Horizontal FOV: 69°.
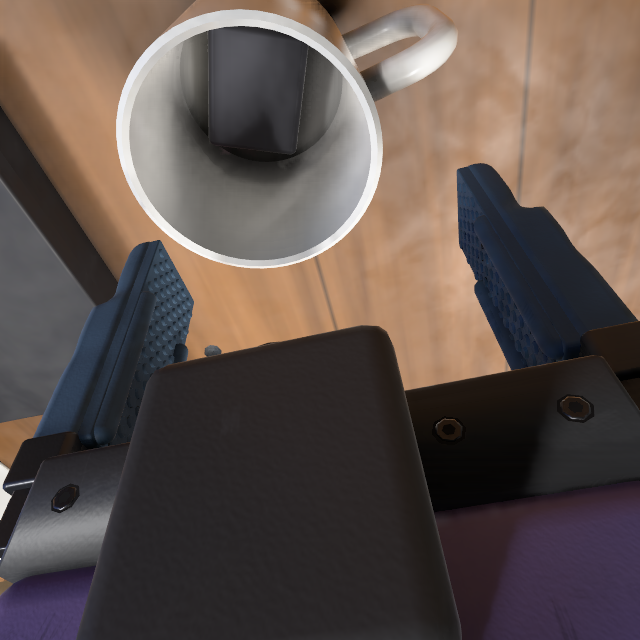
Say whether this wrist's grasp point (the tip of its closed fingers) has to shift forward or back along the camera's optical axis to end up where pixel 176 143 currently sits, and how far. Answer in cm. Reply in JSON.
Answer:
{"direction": "forward", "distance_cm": 5.2}

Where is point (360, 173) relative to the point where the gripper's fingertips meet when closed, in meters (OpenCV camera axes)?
(0.018, -0.030, 0.024)

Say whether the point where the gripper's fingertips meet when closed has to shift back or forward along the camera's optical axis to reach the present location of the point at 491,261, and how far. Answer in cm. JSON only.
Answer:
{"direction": "back", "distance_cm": 3.4}

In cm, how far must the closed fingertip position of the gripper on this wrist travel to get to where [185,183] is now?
7.9

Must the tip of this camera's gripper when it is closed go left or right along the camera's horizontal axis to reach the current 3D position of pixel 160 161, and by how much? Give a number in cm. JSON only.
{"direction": "left", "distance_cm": 6.1}

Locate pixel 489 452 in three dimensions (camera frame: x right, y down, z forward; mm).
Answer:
(23, 18, 64)

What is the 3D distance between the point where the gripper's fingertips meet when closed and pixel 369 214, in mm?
140

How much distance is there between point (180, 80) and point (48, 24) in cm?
6.0

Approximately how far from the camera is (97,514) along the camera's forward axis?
0.234 feet

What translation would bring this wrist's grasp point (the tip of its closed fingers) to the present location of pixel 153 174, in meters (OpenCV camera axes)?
(-0.061, -0.029, 0.022)

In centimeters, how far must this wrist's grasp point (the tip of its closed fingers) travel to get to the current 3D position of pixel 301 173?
9.3

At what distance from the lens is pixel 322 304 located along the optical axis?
33.3cm

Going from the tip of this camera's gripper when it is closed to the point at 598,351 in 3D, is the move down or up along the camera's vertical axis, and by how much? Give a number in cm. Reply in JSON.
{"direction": "down", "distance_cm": 3.2}

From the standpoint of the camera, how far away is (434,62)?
0.156 m

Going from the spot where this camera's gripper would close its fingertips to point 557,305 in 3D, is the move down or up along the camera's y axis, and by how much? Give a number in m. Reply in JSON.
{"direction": "down", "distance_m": 0.023}

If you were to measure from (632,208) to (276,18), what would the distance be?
10.36 inches

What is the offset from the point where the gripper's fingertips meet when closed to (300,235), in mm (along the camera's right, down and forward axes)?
(-6, -9, 42)

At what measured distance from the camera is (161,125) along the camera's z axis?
0.193 metres

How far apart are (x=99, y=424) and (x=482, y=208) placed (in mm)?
106

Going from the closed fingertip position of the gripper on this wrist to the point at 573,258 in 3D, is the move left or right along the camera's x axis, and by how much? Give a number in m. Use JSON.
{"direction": "right", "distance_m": 0.057}
